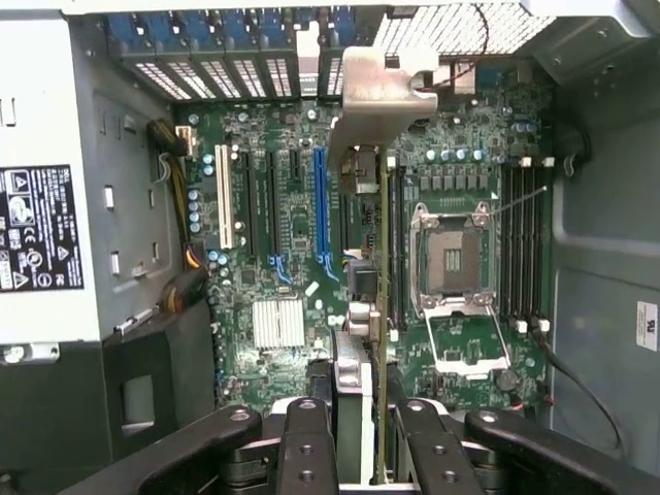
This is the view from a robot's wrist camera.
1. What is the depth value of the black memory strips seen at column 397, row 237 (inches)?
14.0 inches
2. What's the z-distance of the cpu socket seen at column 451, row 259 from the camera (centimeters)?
36.1 centimeters
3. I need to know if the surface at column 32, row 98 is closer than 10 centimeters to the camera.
no
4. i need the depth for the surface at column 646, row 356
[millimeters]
264 millimeters
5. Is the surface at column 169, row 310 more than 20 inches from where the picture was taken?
no
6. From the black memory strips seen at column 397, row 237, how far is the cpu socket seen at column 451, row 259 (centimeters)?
5.3 centimeters
